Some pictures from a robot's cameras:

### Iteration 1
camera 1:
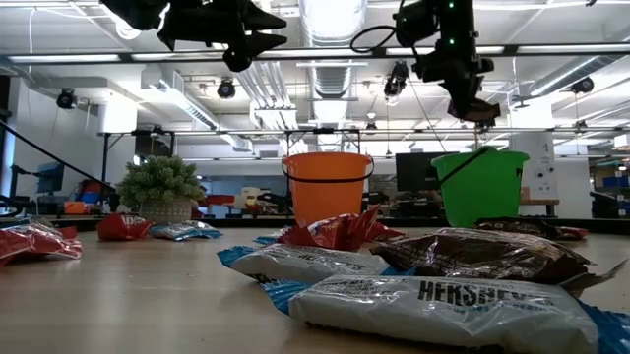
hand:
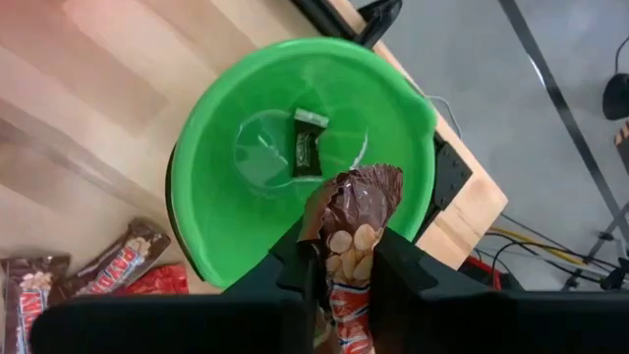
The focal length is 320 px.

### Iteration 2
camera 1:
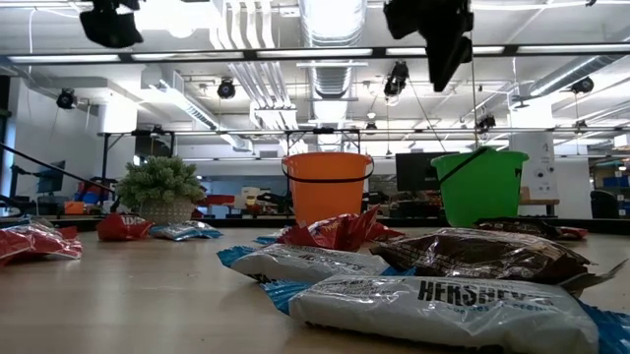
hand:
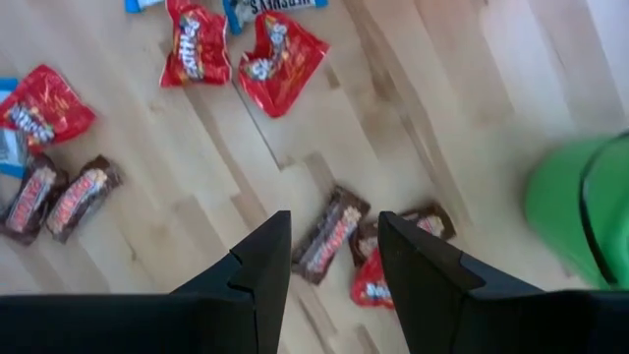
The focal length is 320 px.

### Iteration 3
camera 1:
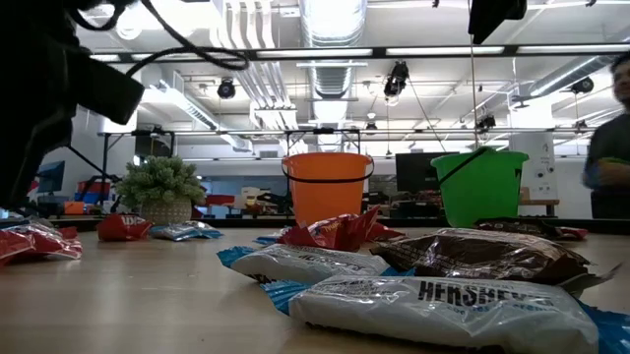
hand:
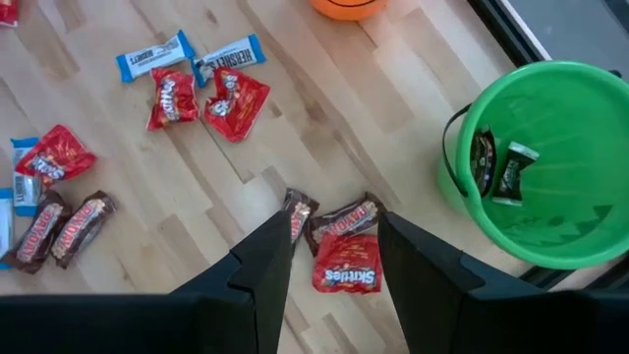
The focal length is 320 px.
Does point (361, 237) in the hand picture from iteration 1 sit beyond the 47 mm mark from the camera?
Yes.
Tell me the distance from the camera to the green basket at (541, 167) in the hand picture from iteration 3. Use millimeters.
About 358 mm.
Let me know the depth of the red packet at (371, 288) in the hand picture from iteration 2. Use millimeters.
About 315 mm.
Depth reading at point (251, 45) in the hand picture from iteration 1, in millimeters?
About 289 mm.
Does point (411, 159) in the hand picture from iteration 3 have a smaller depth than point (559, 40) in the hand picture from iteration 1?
Yes.
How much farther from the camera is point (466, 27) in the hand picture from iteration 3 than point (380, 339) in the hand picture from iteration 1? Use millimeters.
316 mm.
